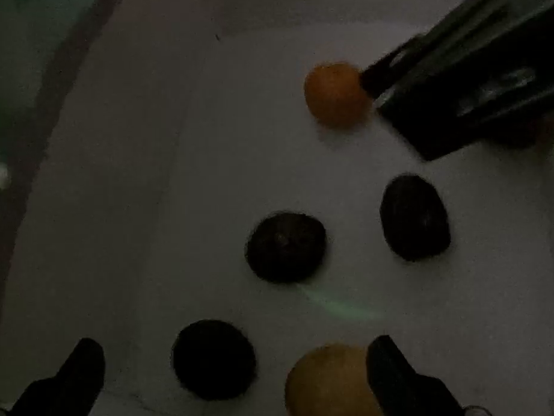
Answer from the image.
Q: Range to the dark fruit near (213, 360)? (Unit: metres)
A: Approximately 0.175 m.
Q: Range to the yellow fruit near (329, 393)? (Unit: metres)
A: Approximately 0.138 m.
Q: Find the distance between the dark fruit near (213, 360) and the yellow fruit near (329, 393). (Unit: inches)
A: Best guess: 2.4 in.
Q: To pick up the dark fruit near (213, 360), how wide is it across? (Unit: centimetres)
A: Around 4.3 cm across.
